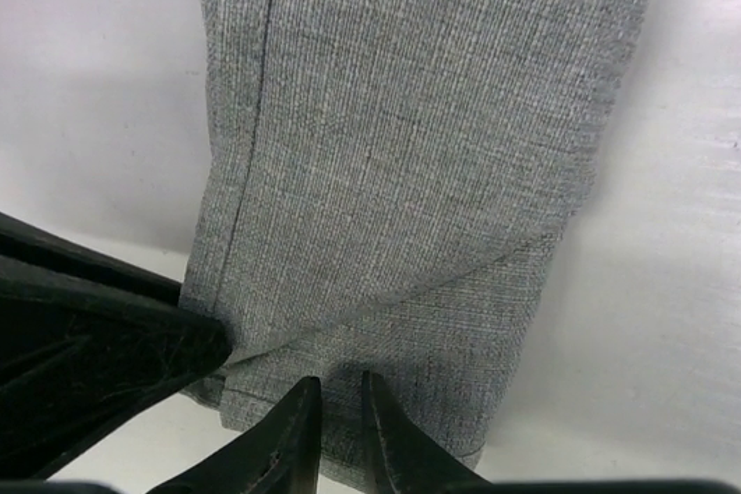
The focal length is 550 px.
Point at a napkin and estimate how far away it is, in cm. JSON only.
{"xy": [413, 173], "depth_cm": 12.4}
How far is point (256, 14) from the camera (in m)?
0.12
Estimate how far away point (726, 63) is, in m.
0.11
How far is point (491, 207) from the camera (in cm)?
12.2
